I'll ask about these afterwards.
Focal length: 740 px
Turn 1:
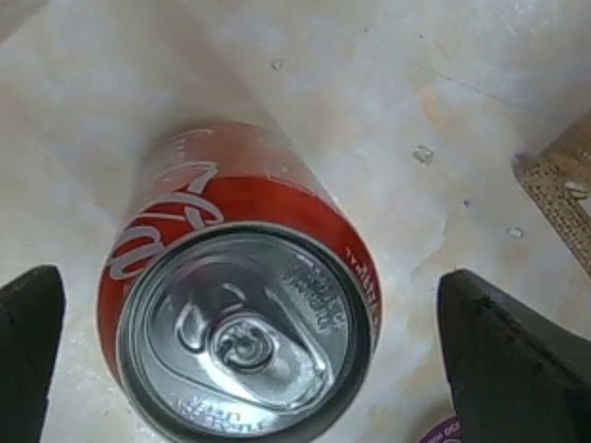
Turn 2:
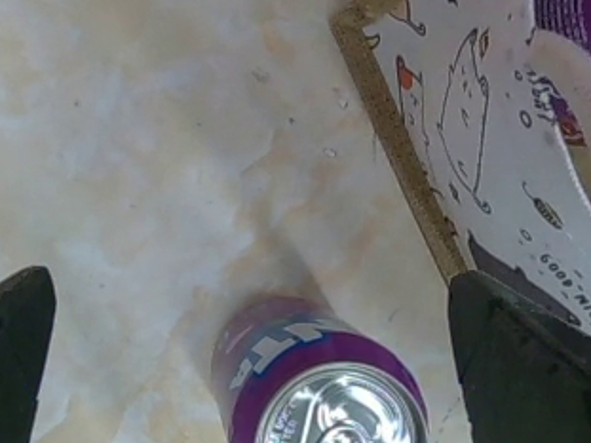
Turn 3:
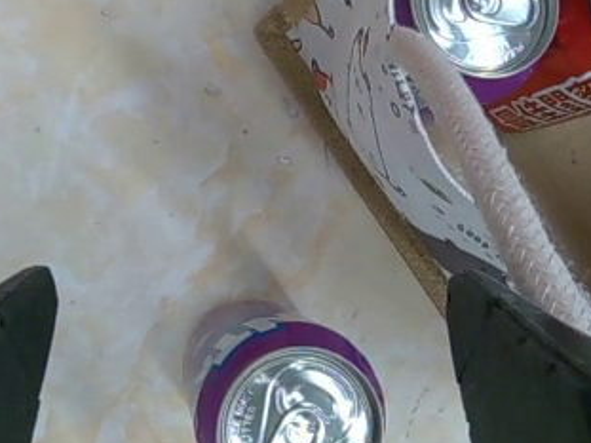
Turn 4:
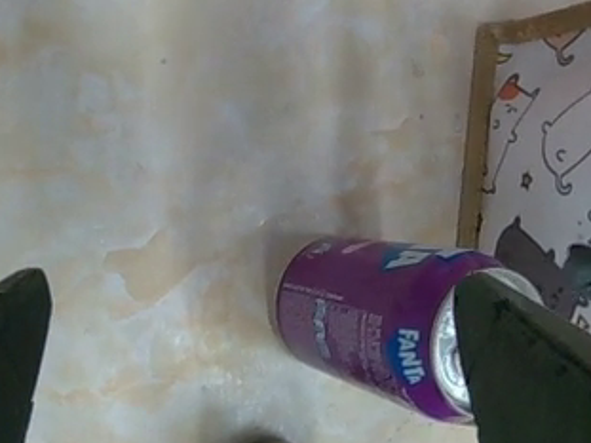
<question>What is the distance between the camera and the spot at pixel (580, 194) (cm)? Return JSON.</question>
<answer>{"result_cm": 33.5}</answer>
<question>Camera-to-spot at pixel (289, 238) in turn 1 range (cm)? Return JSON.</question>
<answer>{"result_cm": 15.1}</answer>
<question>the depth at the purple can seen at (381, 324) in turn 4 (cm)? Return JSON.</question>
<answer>{"result_cm": 27.7}</answer>
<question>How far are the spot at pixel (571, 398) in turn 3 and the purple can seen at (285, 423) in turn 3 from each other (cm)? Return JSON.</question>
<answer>{"result_cm": 15.2}</answer>
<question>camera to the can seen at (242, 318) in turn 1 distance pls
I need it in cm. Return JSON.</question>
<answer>{"result_cm": 15.1}</answer>
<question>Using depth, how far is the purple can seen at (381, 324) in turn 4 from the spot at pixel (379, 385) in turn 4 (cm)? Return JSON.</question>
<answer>{"result_cm": 2.6}</answer>
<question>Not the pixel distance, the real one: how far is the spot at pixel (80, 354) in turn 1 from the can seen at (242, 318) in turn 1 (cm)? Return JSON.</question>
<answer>{"result_cm": 14.2}</answer>
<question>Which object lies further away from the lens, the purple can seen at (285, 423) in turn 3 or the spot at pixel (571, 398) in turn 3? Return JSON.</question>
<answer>{"result": "purple can seen at (285, 423) in turn 3"}</answer>
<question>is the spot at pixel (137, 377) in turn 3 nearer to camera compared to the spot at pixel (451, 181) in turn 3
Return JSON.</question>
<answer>{"result": false}</answer>
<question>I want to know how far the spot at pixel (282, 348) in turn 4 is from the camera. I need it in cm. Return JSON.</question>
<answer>{"result_cm": 36.0}</answer>
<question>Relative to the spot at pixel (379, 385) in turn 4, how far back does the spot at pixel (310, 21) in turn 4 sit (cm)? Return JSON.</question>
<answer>{"result_cm": 7.6}</answer>
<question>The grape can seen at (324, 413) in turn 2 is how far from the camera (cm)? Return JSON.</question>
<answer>{"result_cm": 22.6}</answer>
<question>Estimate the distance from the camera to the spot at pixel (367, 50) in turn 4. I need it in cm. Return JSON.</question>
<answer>{"result_cm": 37.9}</answer>
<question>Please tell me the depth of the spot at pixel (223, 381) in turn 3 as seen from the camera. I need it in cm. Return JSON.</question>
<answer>{"result_cm": 23.8}</answer>
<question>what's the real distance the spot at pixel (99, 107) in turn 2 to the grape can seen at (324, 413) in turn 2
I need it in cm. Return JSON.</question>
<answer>{"result_cm": 17.2}</answer>
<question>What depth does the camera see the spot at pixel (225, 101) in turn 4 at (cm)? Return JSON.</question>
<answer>{"result_cm": 34.1}</answer>
